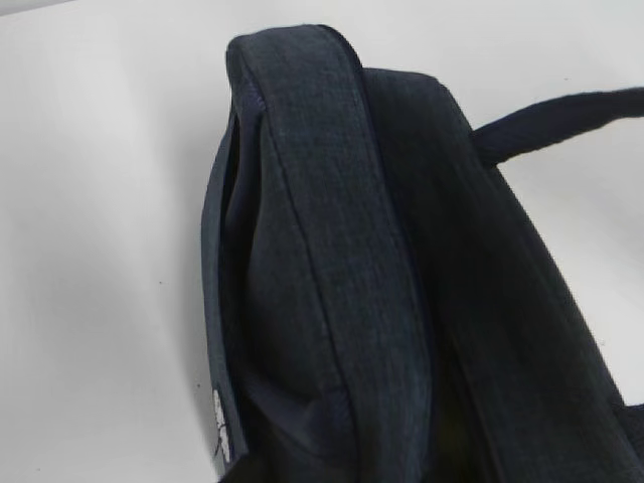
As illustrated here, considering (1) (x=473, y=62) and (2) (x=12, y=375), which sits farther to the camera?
(1) (x=473, y=62)

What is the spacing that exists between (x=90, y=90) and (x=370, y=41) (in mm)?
241

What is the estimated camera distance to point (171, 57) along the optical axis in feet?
1.33

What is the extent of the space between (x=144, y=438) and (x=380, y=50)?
1.188 feet

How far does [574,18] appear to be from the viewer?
50.6cm

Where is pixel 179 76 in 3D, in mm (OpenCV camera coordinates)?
(-115, -120, 402)

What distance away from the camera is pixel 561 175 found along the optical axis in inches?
17.32

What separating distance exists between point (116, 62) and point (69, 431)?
10.62 inches

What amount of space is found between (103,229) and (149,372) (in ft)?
0.34

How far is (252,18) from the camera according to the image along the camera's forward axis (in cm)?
43.6

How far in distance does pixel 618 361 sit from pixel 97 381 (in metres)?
0.39

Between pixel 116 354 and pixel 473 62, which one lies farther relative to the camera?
pixel 473 62

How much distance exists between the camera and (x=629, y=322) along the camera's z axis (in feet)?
1.36

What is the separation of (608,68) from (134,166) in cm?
45.2

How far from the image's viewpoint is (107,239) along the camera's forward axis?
34.9cm

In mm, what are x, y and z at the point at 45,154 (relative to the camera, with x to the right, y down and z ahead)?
(-200, -51, 362)

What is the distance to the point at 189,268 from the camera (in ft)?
1.16

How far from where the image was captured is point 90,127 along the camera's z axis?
374 millimetres

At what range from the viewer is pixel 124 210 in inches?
14.07

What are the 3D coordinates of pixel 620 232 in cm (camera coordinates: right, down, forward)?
(26.1, 0.7, 43.7)
